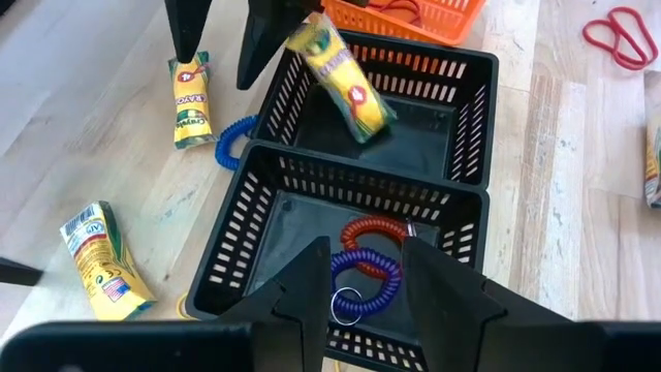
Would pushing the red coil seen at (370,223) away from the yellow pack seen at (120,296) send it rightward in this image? yes
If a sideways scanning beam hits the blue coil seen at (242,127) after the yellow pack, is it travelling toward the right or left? right
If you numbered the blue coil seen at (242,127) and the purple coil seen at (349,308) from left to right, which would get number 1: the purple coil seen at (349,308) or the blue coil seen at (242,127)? the blue coil
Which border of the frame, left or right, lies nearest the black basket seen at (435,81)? right
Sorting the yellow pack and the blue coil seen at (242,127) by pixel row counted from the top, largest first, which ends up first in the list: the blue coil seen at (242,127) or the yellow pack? the yellow pack
